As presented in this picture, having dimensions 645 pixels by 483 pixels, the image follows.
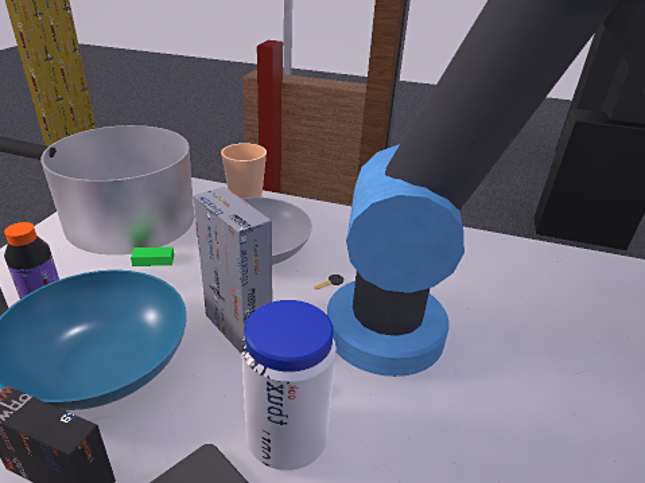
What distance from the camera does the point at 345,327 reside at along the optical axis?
535 mm

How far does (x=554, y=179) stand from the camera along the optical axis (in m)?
2.42

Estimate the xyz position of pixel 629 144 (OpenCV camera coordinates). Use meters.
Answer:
(1.329, -0.419, 2.239)

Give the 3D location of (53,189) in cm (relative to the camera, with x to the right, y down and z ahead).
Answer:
(-36.1, -7.0, 65.4)

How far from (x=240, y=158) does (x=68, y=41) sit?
1183 millimetres

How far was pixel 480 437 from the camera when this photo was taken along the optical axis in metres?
0.47

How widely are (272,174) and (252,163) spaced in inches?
70.47

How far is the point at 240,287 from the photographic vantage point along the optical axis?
0.48 metres

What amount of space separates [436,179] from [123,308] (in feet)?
1.24

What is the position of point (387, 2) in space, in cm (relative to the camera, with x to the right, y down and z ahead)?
(20.1, -75.0, 159.7)

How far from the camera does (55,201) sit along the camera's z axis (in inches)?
26.35

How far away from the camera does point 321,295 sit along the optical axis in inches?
24.97

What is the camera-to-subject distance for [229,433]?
0.46 metres

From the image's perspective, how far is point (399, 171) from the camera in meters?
0.45

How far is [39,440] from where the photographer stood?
35.2cm

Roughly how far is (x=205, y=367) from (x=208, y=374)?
0.01 meters
